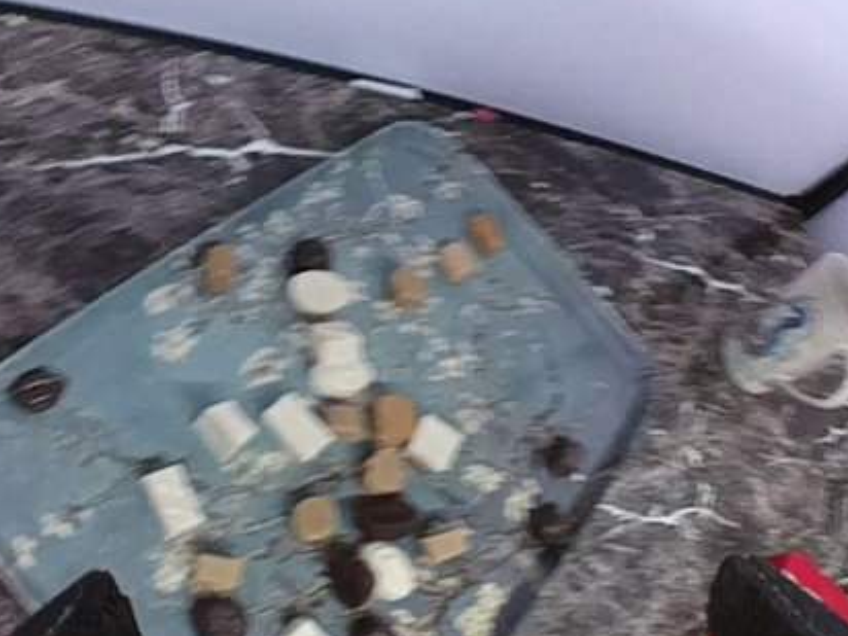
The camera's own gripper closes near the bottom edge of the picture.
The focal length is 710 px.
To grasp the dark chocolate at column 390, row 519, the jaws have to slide left.
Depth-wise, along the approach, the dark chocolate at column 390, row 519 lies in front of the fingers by 8 inches.
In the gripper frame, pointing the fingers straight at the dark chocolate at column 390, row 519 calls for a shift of 1 inch to the left and 8 inches down.
